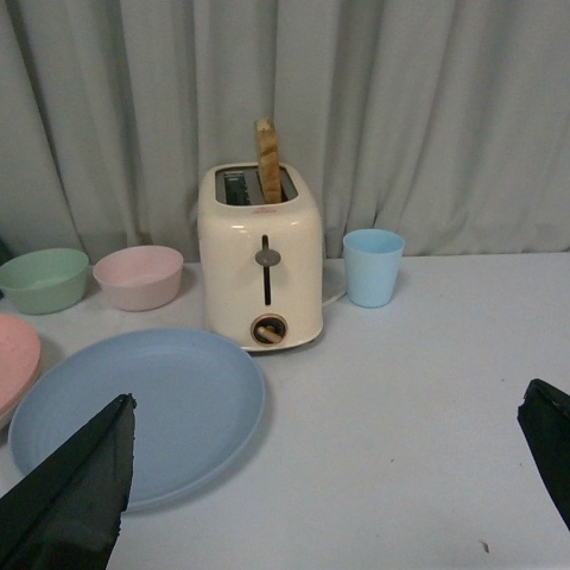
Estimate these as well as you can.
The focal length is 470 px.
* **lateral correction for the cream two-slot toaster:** left
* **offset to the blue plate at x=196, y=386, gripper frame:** left: 0.084 m / down: 0.256 m / forward: 0.292 m
